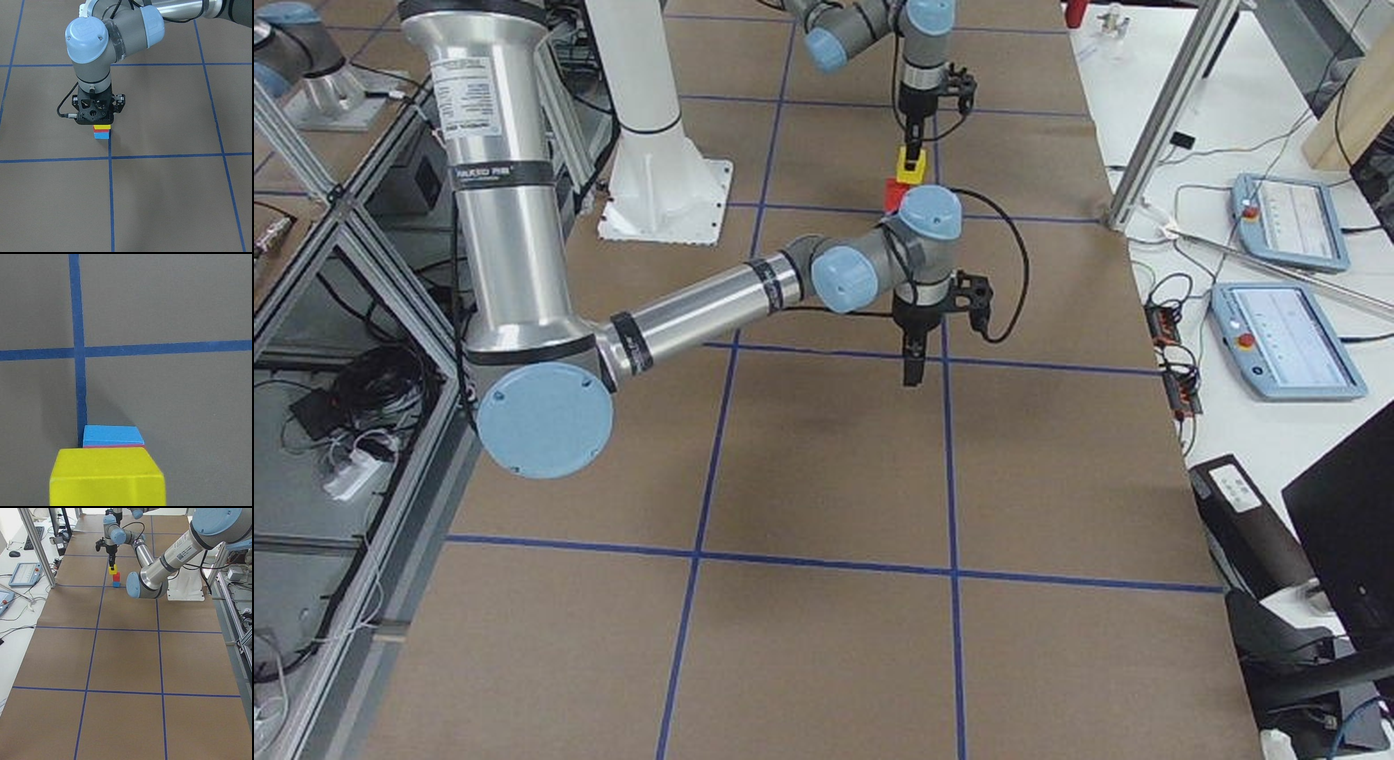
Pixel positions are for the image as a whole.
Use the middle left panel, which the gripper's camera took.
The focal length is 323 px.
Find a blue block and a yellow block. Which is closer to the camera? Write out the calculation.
Blue block: at (113, 434), depth ~ 28.6 cm
Yellow block: at (108, 481), depth ~ 14.4 cm
Compare the depths: 14.4 < 28.6
Closer to the camera: yellow block
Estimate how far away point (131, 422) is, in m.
0.313
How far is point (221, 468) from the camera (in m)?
0.311
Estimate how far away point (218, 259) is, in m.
0.306
